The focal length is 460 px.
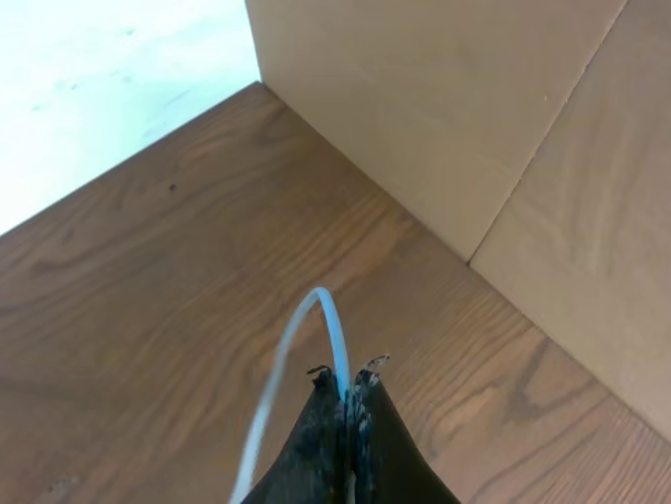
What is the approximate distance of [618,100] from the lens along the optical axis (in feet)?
0.929

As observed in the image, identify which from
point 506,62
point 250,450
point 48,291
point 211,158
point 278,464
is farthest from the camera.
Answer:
point 211,158

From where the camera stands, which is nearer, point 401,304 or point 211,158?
point 401,304

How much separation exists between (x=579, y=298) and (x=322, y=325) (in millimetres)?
266

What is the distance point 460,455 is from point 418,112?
0.345 m

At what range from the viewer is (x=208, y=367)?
49.3 centimetres

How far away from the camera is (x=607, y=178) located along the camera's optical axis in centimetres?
32.6

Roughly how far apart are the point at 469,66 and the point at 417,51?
0.055m

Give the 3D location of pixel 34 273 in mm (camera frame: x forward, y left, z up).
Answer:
(541, 360, -26)

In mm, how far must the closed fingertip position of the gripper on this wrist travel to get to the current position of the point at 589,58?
291

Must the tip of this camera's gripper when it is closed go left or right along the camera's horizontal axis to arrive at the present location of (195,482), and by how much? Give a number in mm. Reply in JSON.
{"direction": "left", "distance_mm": 138}

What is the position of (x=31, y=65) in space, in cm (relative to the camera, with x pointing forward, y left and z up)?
(45.5, 30.8, 18.9)

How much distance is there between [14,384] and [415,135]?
50.1 cm

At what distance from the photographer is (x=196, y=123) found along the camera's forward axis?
64.7 cm

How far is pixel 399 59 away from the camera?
1.361ft

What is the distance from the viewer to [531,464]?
0.454 metres

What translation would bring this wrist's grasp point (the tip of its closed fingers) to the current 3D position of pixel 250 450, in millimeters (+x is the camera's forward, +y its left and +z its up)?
(362, 85, -165)

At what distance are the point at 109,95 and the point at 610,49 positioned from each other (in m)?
0.515

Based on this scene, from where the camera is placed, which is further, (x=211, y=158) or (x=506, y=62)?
(x=211, y=158)

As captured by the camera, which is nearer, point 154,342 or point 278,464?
point 278,464

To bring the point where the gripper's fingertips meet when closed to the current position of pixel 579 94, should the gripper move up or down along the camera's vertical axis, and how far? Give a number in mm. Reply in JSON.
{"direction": "up", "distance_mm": 140}

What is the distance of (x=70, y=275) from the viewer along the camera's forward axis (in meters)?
0.540

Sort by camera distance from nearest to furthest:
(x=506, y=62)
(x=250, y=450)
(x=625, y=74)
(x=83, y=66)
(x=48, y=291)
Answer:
(x=625, y=74) < (x=506, y=62) < (x=250, y=450) < (x=83, y=66) < (x=48, y=291)

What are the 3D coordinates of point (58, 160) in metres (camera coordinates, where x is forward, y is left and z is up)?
(0.548, 0.337, 0.111)

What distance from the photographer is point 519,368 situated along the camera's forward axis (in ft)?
1.628

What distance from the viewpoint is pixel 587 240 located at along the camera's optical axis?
0.378m

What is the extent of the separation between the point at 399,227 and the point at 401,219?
13 millimetres
